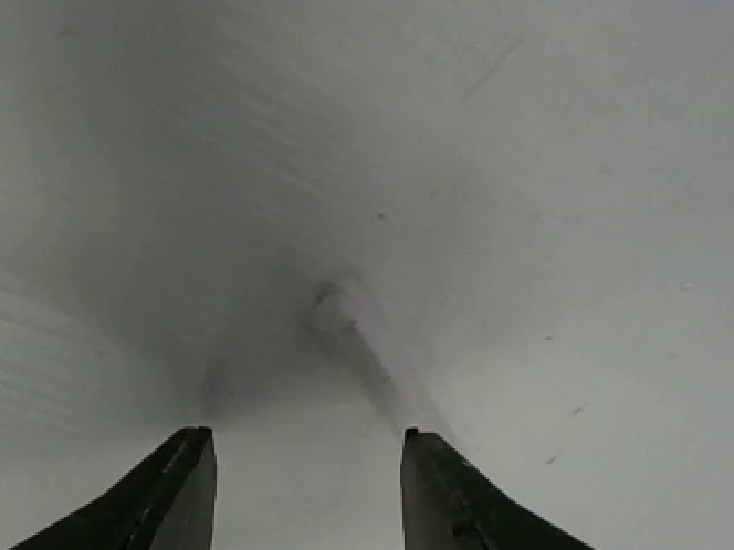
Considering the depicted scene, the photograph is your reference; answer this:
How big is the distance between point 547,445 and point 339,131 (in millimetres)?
101

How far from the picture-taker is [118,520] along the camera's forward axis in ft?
0.319

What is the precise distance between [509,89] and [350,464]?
0.083 meters

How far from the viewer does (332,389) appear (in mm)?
155

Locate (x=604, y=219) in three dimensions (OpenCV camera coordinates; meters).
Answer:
(0.039, -0.009, 0.149)

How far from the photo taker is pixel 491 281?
15.0cm

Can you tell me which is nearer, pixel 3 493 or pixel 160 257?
pixel 160 257

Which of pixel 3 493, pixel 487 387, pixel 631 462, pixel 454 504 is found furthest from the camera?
pixel 631 462

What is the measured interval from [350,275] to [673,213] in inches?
2.28

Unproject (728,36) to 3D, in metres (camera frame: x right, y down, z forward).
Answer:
(0.052, -0.034, 0.131)

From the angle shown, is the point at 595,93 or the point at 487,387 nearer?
the point at 595,93

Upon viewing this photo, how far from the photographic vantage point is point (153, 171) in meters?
0.113

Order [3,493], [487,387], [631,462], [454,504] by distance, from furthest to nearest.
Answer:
1. [631,462]
2. [487,387]
3. [3,493]
4. [454,504]

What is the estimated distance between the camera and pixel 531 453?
0.627 feet

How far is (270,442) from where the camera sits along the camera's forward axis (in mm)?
159

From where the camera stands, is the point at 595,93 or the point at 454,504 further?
the point at 595,93

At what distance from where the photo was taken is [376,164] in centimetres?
12.5

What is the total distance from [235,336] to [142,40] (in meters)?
0.052

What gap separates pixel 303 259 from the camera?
5.20 inches

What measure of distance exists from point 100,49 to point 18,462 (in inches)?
2.98

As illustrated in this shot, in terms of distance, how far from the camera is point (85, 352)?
130 mm

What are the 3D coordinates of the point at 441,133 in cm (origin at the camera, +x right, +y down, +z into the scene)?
(1.0, -2.0, 12.5)

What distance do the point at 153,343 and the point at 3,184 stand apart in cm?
3.6
